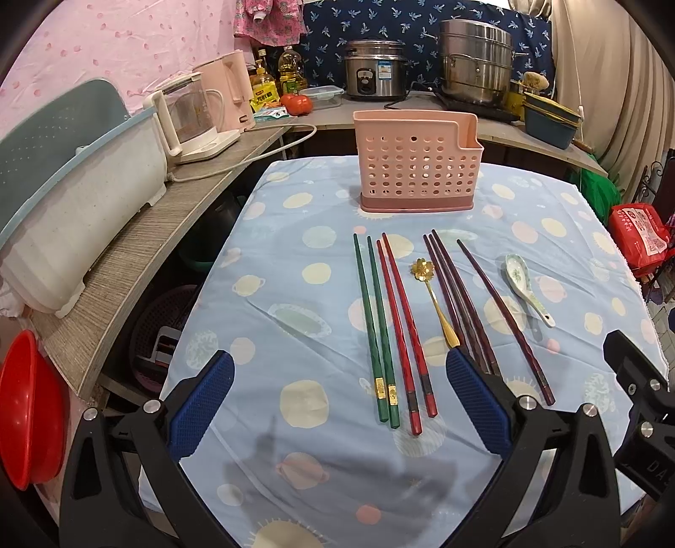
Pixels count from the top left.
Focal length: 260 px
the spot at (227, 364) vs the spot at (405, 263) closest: spot at (227, 364)
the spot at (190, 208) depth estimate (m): 0.35
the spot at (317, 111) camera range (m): 0.77
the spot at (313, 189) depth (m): 0.46
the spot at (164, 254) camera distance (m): 0.30
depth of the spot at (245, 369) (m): 0.24
